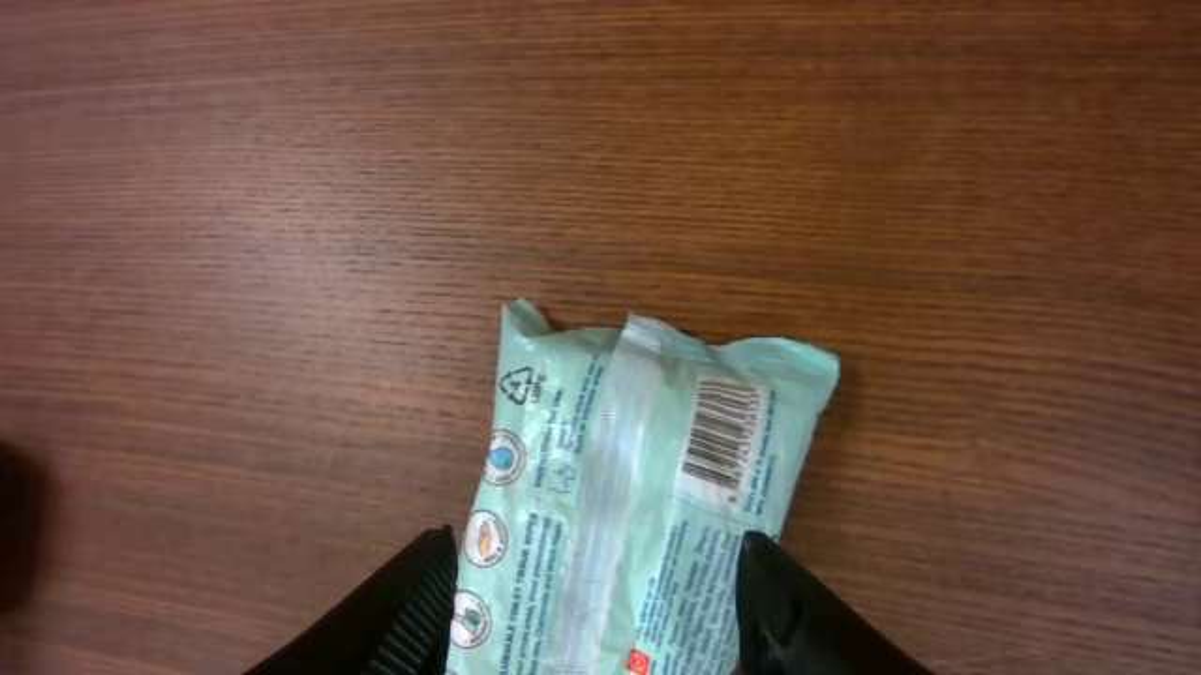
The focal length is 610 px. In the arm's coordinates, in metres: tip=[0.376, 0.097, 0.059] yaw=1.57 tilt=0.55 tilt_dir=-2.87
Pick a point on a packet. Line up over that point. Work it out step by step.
Packet: at (648, 447)
Where the gripper would land: (624, 513)
Gap right in the image ≈ 0.006 m
Gap up in the image ≈ 0.015 m
Image right, in the arm's axes = (cos(yaw), sin(yaw)) = (cos(1.57), sin(1.57)) = (0.001, 1.000)
Image up, in the arm's axes = (-sin(yaw), cos(yaw)) = (-1.000, 0.001)
Move = gap right * image right + gap up * image up = 0.006 * (0.001, 1.000) + 0.015 * (-1.000, 0.001) = (-0.015, 0.006) m
New position = tip + move = (0.376, 0.097) + (-0.015, 0.006) = (0.361, 0.103) m
Length of the move = sqrt((-0.015)^2 + 0.006^2) = 0.016 m
Lined up already (within 0.02 m)? 0.016 < 0.02, so yes
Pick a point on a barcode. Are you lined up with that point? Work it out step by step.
Barcode: at (723, 419)
Where the gripper would land: (624, 513)
Gap right in the image ≈ 0.022 m
Gap up in the image ≈ 0.021 m
Image right, in the arm's axes = (cos(yaw), sin(yaw)) = (cos(1.57), sin(1.57)) = (0.001, 1.000)
Image up, in the arm's axes = (-sin(yaw), cos(yaw)) = (-1.000, 0.001)
Move = gap right * image right + gap up * image up = 0.022 * (0.001, 1.000) + 0.021 * (-1.000, 0.001) = (-0.021, 0.022) m
New position = tip + move = (0.376, 0.097) + (-0.021, 0.022) = (0.355, 0.119) m
Length of the move = sqrt((-0.021)^2 + 0.022^2) = 0.030 m
Lined up (within 0.02 m)? 0.030 >= 0.02, so no
